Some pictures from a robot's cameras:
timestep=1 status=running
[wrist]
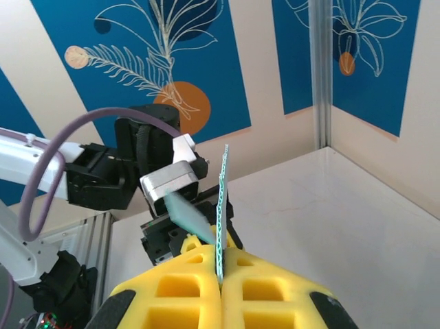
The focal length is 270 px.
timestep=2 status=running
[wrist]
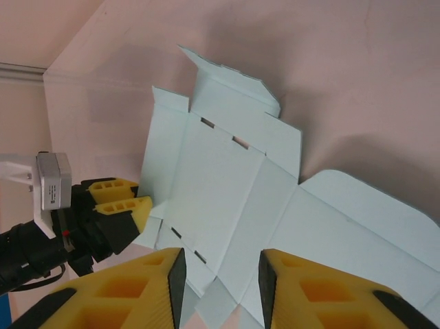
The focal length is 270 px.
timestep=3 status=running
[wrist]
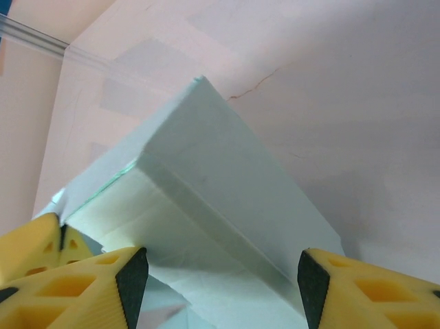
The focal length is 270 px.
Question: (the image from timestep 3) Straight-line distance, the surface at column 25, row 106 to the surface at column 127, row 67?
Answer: 48.2 cm

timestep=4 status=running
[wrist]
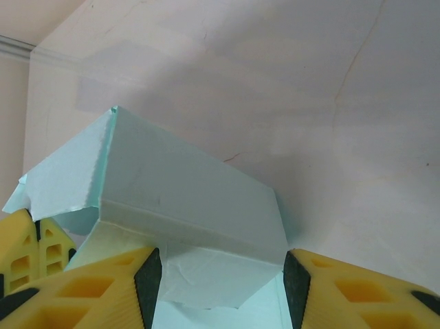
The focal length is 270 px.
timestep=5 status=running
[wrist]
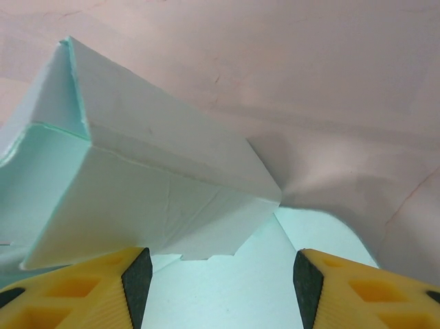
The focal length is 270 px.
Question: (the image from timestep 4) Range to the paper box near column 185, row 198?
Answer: 10.2 cm

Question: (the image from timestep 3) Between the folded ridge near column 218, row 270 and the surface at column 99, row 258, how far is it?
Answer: 3.9 cm

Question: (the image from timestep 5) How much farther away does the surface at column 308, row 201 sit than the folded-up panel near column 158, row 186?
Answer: 5.8 cm

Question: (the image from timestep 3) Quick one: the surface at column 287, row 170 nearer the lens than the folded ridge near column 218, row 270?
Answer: no

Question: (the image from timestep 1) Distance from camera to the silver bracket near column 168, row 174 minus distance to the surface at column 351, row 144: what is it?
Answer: -56.2 cm

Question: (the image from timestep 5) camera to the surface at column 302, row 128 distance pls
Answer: 13.9 cm

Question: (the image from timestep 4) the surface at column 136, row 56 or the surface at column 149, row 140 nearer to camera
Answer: the surface at column 149, row 140

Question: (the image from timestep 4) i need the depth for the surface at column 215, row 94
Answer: 19.7 cm

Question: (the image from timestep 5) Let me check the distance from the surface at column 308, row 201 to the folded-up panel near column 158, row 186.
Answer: 8.6 cm

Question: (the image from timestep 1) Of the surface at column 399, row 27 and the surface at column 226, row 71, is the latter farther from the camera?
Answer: yes

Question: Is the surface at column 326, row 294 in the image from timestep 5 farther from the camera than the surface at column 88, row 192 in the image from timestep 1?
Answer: no

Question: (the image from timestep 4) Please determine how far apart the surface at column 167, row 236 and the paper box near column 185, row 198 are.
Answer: 1.6 cm

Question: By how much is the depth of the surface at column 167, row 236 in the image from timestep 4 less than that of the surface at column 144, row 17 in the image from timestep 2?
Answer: 24.4 cm

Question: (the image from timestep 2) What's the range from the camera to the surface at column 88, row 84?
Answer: 48.4 cm

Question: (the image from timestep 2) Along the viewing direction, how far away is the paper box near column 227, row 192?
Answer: 26.8 cm

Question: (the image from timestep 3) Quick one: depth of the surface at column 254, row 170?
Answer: 11.1 cm

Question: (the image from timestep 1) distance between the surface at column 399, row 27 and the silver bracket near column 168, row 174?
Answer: 56.1 cm

